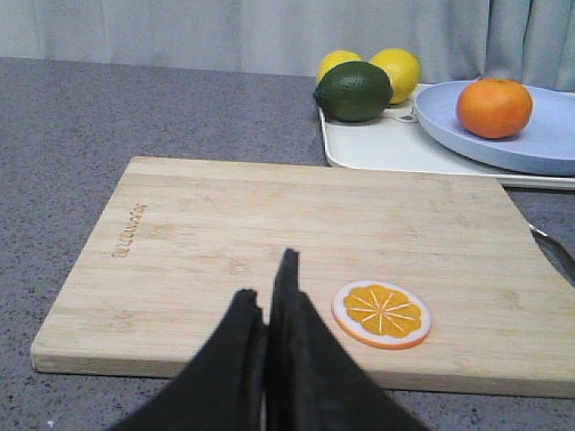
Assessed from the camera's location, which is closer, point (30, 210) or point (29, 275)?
point (29, 275)

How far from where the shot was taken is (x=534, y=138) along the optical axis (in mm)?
633

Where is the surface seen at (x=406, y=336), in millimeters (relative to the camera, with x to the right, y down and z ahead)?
(67, 68, 318)

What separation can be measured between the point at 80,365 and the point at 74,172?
0.244m

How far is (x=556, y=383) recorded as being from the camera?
31.0 cm

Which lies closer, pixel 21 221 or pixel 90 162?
pixel 21 221

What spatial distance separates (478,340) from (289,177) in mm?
216

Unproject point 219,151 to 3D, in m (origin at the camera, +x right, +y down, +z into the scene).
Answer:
(-0.068, -0.065, 0.557)

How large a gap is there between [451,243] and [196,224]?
0.187 m

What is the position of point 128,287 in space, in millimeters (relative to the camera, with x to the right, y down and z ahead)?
(-98, 44, 344)

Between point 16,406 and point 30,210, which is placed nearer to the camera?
point 16,406

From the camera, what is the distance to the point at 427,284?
1.206 feet

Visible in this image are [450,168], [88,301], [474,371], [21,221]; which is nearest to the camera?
[474,371]

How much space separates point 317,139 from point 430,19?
29.2cm

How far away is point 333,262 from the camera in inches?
15.00

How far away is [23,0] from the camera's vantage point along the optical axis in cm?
73.0

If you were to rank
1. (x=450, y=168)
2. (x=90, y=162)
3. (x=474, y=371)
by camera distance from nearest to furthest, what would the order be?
(x=474, y=371) → (x=90, y=162) → (x=450, y=168)

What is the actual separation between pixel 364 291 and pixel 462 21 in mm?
541

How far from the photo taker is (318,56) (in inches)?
30.77

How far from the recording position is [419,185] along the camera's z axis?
487 mm

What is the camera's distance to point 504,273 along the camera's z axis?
385 mm

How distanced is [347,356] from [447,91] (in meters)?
0.642

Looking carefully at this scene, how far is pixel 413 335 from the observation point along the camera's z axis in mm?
320
